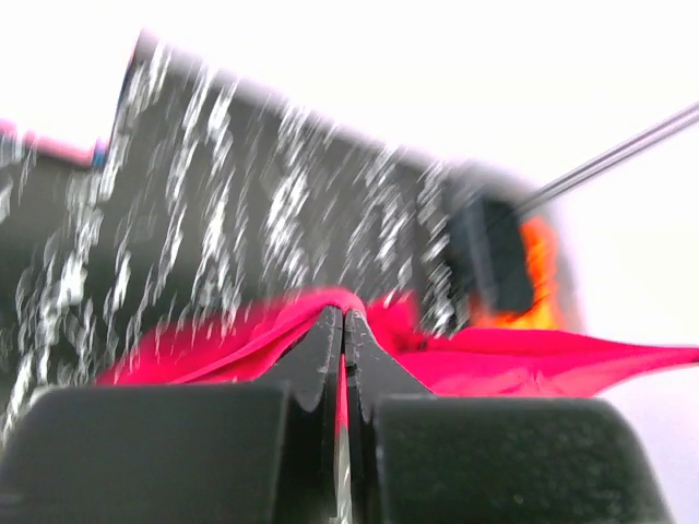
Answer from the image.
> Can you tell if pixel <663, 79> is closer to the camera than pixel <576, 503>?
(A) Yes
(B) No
(B) No
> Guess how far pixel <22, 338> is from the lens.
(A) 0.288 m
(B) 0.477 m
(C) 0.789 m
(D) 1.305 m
(B) 0.477 m
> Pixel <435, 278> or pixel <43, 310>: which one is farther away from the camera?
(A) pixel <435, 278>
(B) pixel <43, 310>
(A) pixel <435, 278>
